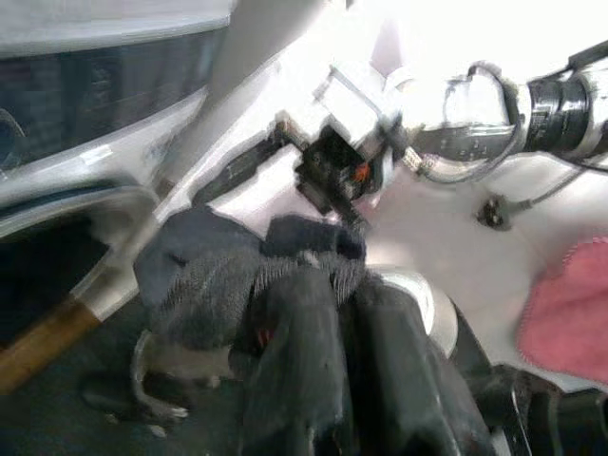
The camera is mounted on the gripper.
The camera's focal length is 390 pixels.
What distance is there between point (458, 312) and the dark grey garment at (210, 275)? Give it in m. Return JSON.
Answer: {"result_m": 0.321}
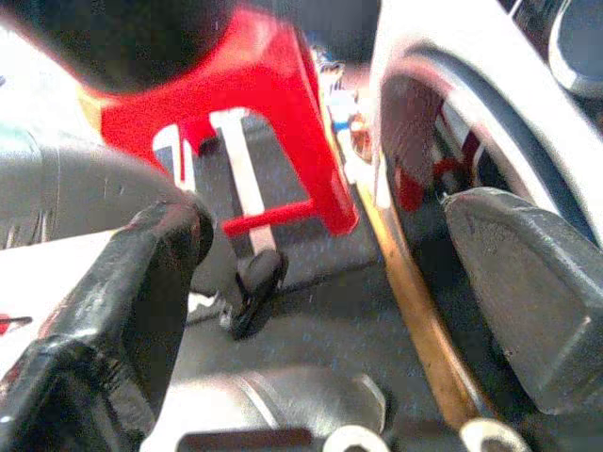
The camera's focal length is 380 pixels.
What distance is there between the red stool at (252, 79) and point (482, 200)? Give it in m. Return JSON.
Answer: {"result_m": 0.372}
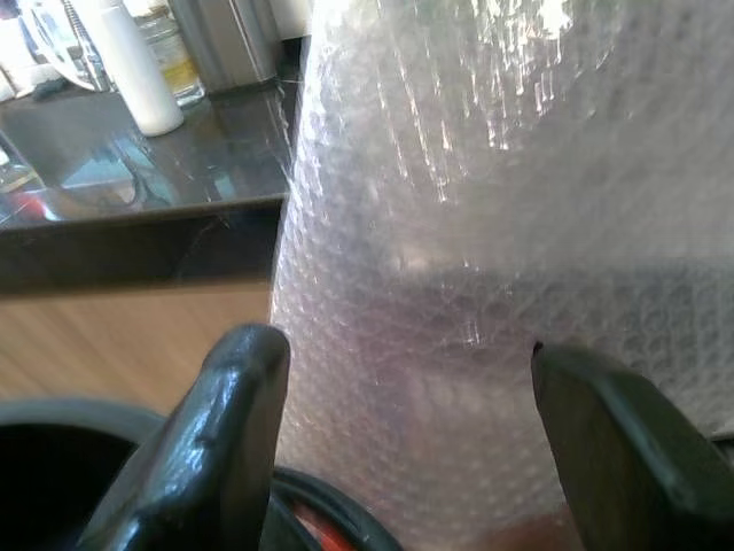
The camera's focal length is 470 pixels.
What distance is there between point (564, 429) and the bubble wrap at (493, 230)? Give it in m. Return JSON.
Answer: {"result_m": 0.064}
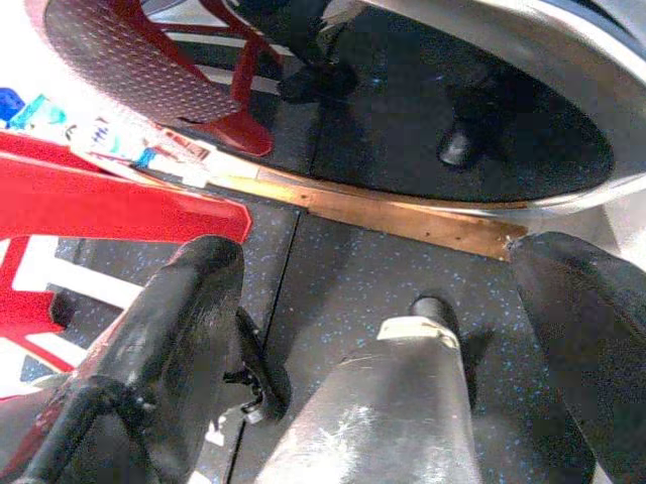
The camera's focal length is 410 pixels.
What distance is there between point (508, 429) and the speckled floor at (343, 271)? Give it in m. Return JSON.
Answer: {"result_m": 0.320}
